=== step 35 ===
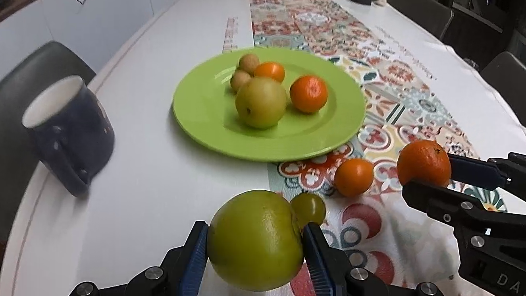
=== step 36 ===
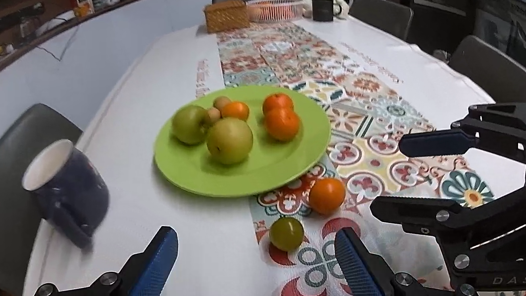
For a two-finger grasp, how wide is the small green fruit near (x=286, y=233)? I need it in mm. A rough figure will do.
The small green fruit near (x=286, y=233) is roughly 30 millimeters across.
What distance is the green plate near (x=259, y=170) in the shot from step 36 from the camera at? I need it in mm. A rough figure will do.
The depth of the green plate near (x=259, y=170) in the shot from step 36 is 254 millimeters.
